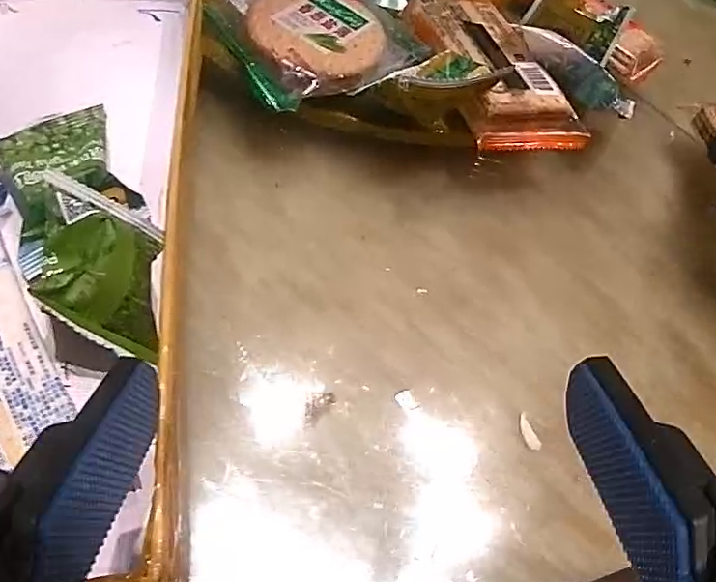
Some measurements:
Prompt: Estimate how far from the lens the point at (613, 558) is.
Response: The distance from the camera to the point at (613, 558) is 20.8 centimetres.

Prompt: What distance is the point at (49, 161) from the camera at?
Response: The estimated depth of the point at (49, 161) from the camera is 19.2 centimetres.

Prompt: From the camera's viewpoint, is the point at (582, 102) closer in than the point at (421, 386)? Reply YES or NO.
Response: NO

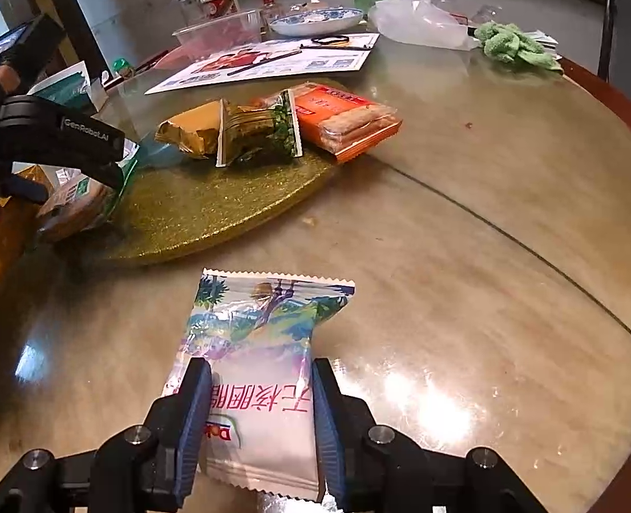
Prompt: Estimate how far from the lens the point at (16, 140) is.
Response: The distance from the camera to the point at (16, 140) is 11.8 centimetres.

Prompt: What distance is the point at (291, 231) from the camera at?
Response: The estimated depth of the point at (291, 231) from the camera is 22.3 centimetres.

Prompt: From the camera's viewpoint, is the point at (380, 241) closer in than the point at (27, 272)? Reply YES or NO.
Response: YES

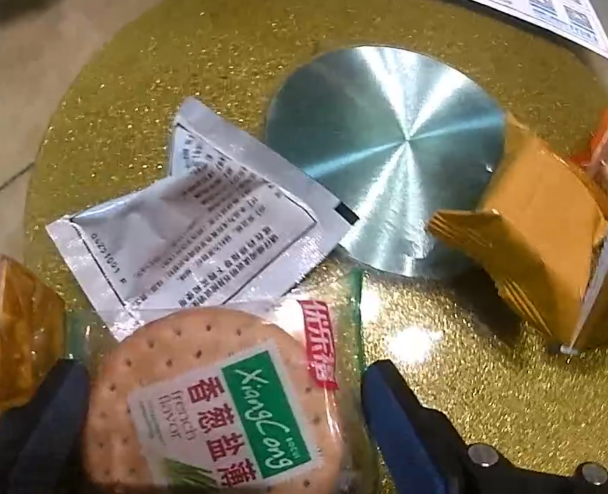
Prompt: Estimate how far from the lens the point at (467, 191) is.
Response: The distance from the camera to the point at (467, 191) is 16.4 centimetres.

Prompt: What distance is the point at (442, 438) from the camera at?
Response: The estimated depth of the point at (442, 438) from the camera is 8.3 centimetres.

Prompt: From the camera's viewpoint, is the point at (285, 372) closer in than the point at (0, 95)? Reply YES or NO.
Response: YES

